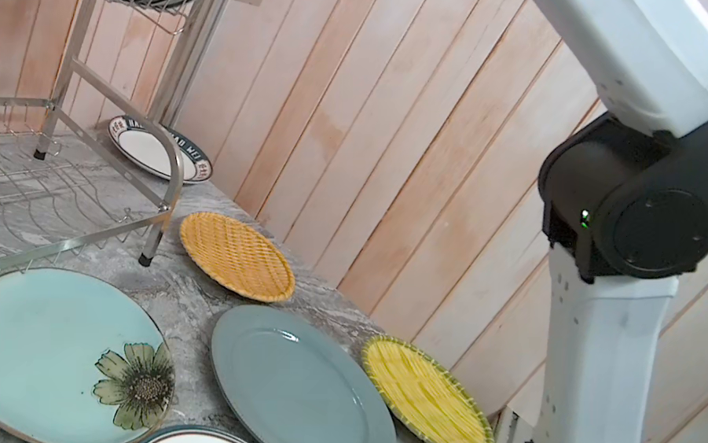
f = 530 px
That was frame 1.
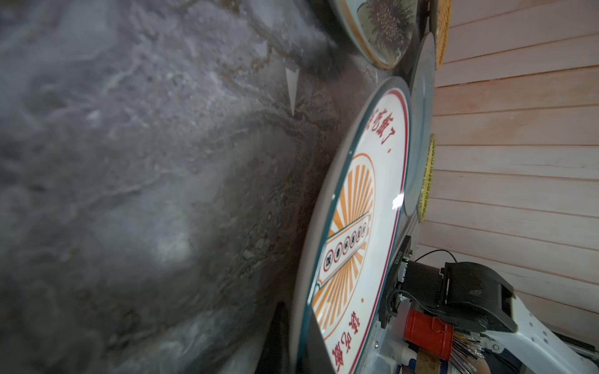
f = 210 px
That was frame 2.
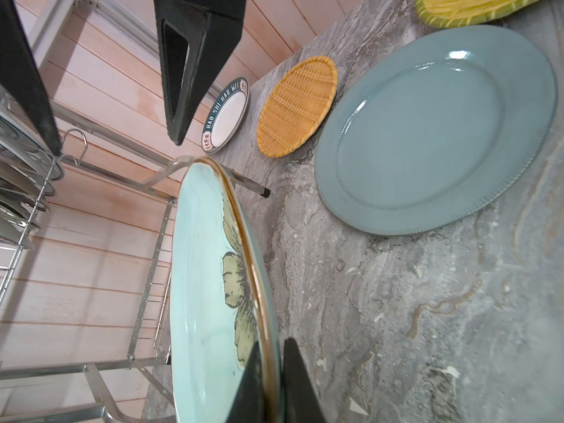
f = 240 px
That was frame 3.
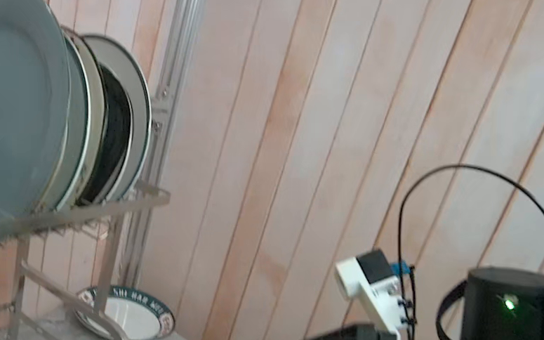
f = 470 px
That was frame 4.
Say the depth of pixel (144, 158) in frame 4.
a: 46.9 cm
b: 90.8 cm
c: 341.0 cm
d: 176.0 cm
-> a
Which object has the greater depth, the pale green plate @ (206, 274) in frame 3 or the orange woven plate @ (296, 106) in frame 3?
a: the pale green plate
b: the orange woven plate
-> b
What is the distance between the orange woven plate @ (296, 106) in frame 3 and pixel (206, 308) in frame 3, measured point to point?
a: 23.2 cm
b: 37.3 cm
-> b
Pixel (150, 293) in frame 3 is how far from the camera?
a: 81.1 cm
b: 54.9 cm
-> b
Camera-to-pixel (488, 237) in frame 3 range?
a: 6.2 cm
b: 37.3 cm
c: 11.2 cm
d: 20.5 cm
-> d
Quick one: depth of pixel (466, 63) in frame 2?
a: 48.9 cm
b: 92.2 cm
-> a
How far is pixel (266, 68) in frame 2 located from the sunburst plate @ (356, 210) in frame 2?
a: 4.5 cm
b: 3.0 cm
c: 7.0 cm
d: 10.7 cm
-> d
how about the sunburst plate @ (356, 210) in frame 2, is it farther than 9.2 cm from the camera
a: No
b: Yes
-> b
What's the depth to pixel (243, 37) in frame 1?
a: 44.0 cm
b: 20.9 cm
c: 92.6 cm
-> c
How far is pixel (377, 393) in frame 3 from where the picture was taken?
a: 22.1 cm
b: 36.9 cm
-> a
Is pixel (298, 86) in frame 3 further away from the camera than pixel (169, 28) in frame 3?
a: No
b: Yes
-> b
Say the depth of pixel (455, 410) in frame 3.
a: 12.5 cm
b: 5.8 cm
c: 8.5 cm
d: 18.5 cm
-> d
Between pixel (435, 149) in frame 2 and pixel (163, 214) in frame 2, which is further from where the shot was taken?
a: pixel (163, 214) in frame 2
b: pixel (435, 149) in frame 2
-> b
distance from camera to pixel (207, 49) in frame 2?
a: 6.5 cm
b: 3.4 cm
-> a
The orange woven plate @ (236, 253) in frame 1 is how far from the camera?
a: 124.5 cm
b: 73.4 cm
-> b
